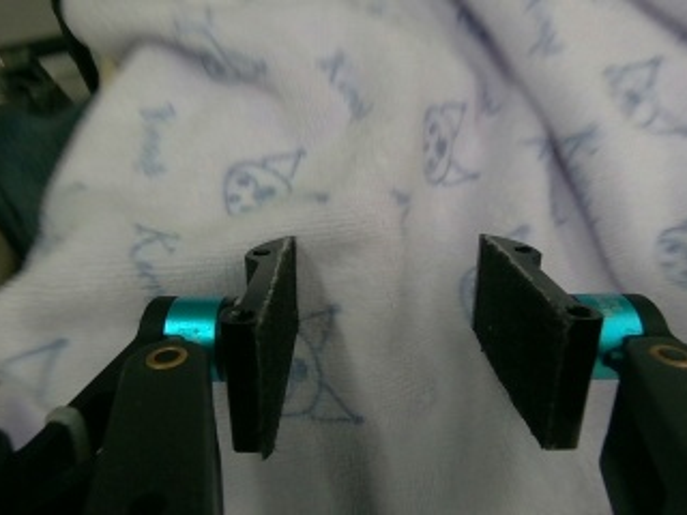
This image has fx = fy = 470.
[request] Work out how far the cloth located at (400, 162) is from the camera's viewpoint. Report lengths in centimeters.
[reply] Depth: 14.2 cm.
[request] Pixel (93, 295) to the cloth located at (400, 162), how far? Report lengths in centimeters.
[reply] roughly 9.1 cm
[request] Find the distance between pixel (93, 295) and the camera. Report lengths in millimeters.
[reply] I'd estimate 107 mm.
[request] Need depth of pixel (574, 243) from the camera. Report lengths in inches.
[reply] I'd say 5.6 in.
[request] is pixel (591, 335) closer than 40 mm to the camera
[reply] no
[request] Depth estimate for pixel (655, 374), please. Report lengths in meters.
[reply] Maybe 0.066 m.
